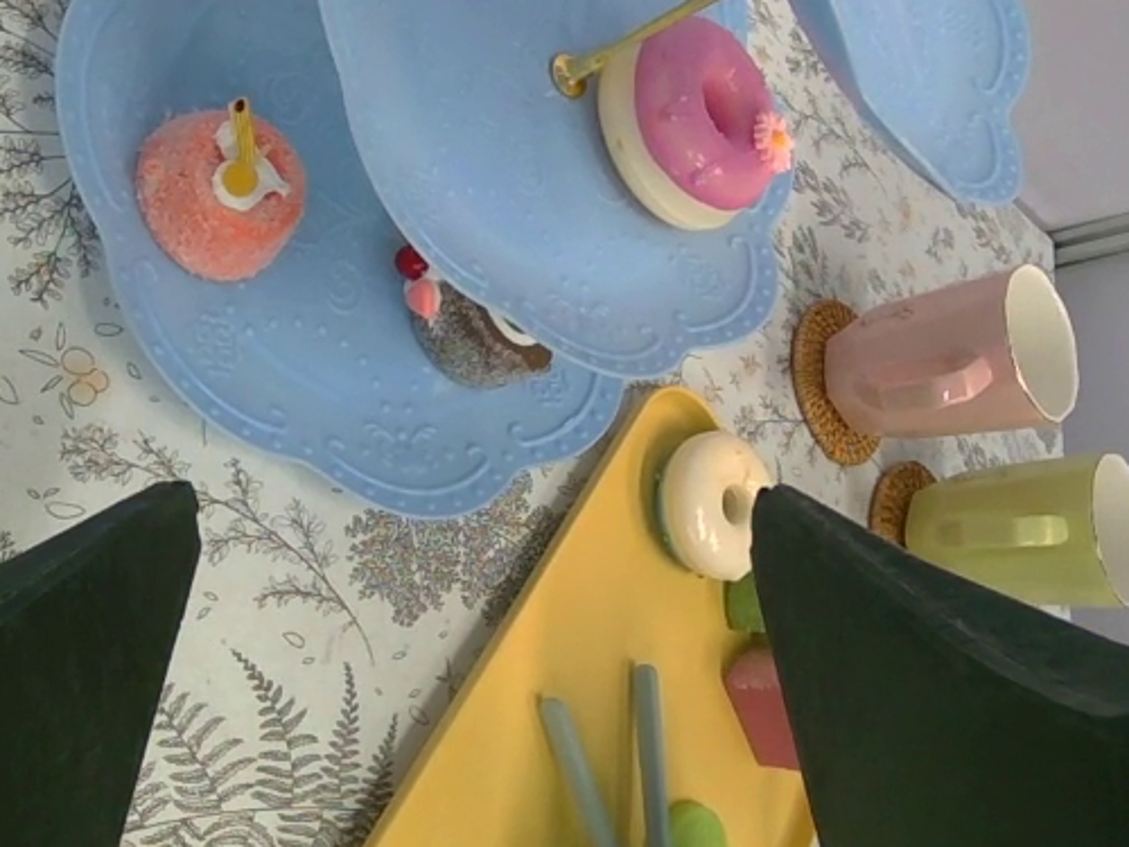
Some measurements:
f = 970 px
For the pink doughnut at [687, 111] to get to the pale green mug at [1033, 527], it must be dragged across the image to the right.
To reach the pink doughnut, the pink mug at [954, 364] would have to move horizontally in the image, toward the left.
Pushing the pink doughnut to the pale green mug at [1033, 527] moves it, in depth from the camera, farther
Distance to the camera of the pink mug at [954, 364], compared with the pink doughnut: farther.
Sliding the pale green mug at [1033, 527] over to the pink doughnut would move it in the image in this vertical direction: up.
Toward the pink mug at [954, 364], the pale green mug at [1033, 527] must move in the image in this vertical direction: up.
